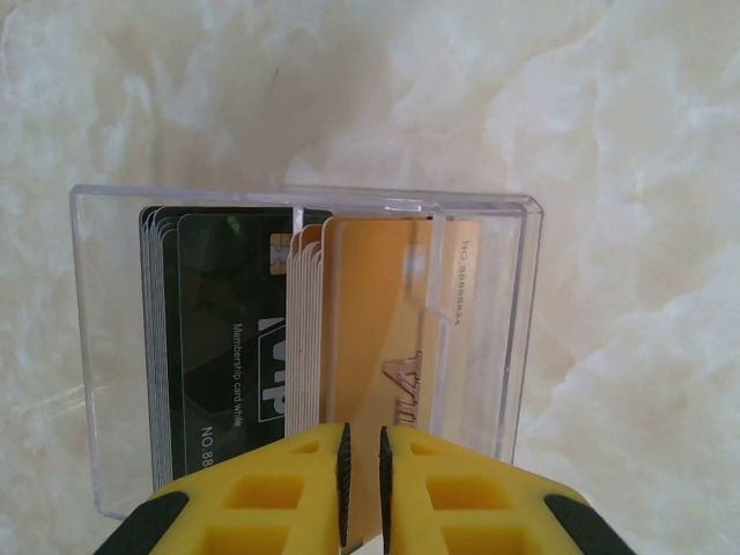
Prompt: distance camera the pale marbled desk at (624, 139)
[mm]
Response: It's about 120mm away.

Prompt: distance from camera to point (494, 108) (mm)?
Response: About 133mm from the camera.

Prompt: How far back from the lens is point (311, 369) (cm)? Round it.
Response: Its depth is about 11cm.

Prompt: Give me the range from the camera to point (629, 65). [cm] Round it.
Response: Maybe 12cm.

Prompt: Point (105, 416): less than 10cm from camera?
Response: No

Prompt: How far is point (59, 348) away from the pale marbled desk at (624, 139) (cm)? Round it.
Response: Somewhere around 28cm.

